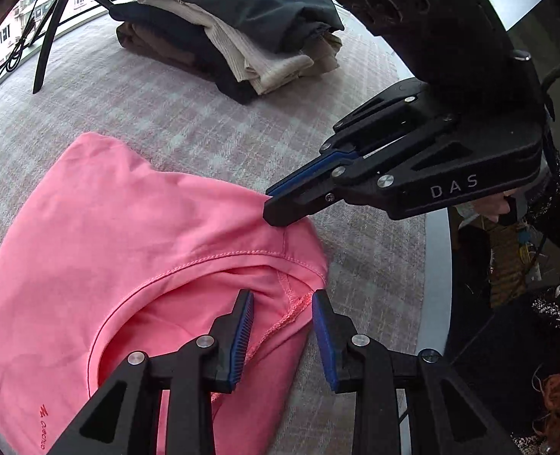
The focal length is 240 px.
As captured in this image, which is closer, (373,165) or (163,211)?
(373,165)

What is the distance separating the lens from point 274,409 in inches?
4.54

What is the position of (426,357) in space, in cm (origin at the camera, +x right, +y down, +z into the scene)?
(5.2, 4.6, 6.2)

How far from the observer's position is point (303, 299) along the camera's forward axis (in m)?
0.14

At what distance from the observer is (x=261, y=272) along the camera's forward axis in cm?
14.3

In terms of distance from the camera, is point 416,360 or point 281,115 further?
point 281,115

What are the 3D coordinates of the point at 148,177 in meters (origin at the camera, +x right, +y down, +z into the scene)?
(-0.086, -0.033, 0.135)

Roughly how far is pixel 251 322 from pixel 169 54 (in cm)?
28.7

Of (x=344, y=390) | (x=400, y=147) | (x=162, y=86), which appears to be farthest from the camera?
(x=162, y=86)

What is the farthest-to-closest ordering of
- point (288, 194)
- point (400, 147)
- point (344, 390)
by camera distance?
point (288, 194)
point (400, 147)
point (344, 390)

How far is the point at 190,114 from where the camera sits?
0.20 meters

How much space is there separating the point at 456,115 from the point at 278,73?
18.0cm

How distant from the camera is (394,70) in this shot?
0.53 meters

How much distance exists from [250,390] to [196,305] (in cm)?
6.0

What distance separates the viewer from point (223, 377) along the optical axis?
66 mm

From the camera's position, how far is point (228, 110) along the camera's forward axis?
21.4cm

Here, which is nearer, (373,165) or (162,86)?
(373,165)

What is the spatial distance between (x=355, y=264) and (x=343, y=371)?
0.14 metres

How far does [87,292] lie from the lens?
0.10m

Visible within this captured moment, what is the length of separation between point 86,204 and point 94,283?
0.168ft

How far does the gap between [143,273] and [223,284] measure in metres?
0.05

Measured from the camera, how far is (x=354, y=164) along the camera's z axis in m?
0.10

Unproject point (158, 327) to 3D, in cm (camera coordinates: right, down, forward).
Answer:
(-6.8, 5.6, 11.1)
